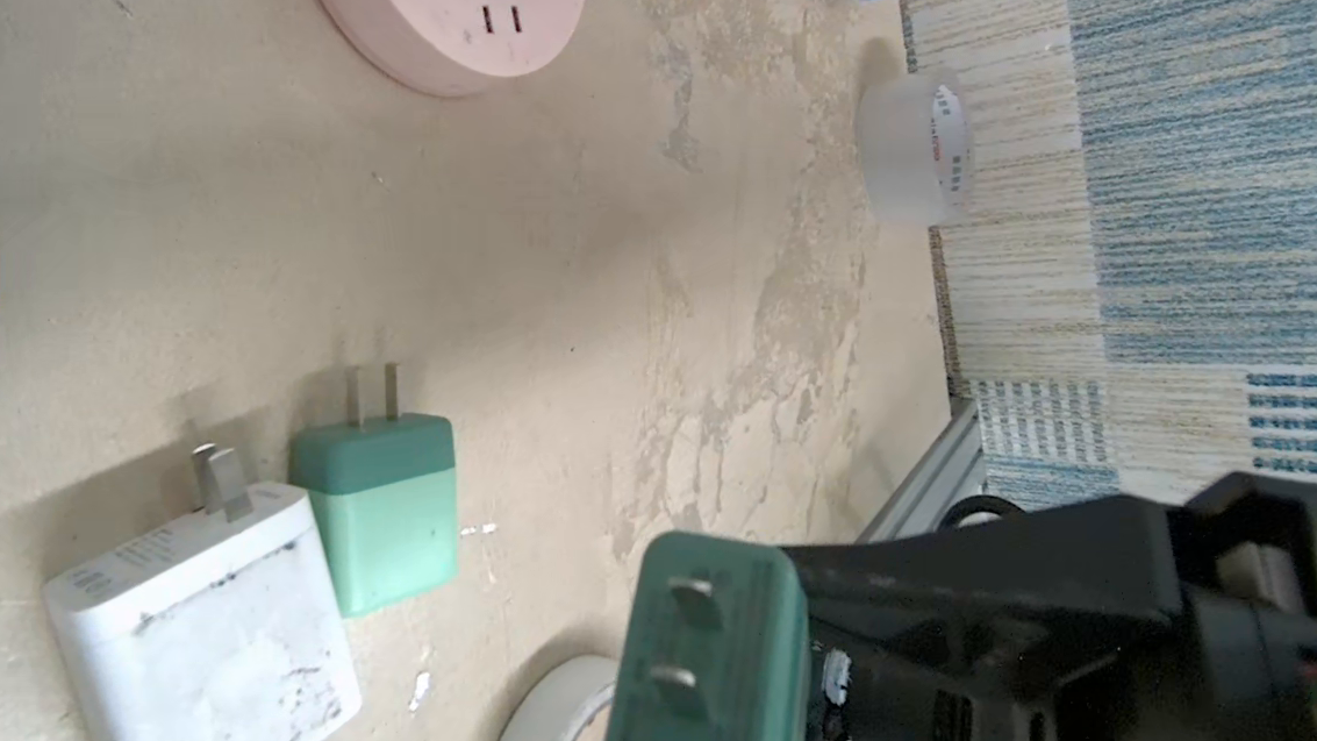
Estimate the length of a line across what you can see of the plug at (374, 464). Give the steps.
Physical size ≈ 5.9 cm
Opposite edges: (348, 394), (423, 591)
Size in pixels = √((423 - 348)² + (591 - 394)²) = 211 px
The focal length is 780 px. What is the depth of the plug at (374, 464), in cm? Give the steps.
Distance from the camera = focal length × physical size / size in pixels = 780 × 5.9 / 211 = 21.8 cm
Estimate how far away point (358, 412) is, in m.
0.239
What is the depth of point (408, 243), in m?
0.254
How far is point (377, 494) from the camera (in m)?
0.212
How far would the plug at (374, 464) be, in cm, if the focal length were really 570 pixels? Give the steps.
Distance from the camera = focal length × physical size / size in pixels = 570 × 5.9 / 211 = 15.9 cm
